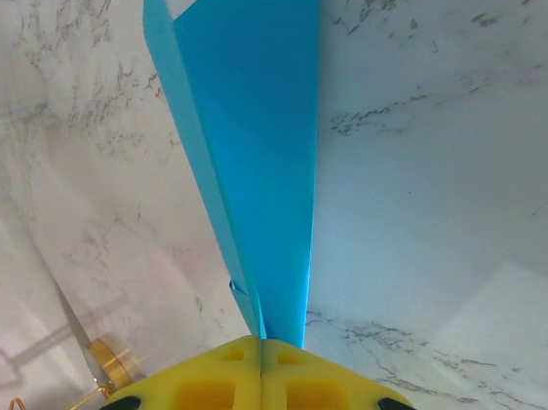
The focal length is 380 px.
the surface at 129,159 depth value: 9.1 inches.
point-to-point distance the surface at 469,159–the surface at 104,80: 7.6 inches.
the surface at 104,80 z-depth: 8.3 inches.
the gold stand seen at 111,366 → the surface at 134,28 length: 18.1 inches.
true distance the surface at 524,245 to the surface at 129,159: 8.1 inches.
